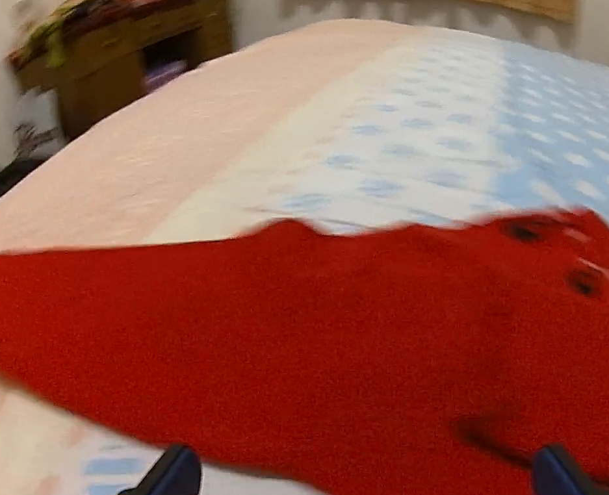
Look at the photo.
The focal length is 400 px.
Estimate the camera's range to the wooden desk at column 127, row 53.
A) 3.20 m B) 1.52 m C) 0.72 m
B
Estimate the camera's range to the point at column 187, row 399.
A) 0.16 m B) 0.08 m
A
Estimate the camera's range to the point at column 606, row 121.
A) 0.43 m B) 0.73 m
A
Estimate the camera's range to the point at column 143, row 77.
A) 1.65 m B) 2.45 m
A
Estimate the camera's range to the point at column 125, row 318.
A) 0.07 m B) 0.20 m C) 0.12 m D) 0.04 m
B
Estimate the camera's range to the point at column 340, row 475.
A) 0.06 m B) 0.13 m C) 0.52 m D) 0.26 m
B
Looking at this photo, is the point at column 568, row 101 or the point at column 565, row 474 farther from where the picture was taken?
A) the point at column 568, row 101 B) the point at column 565, row 474
A
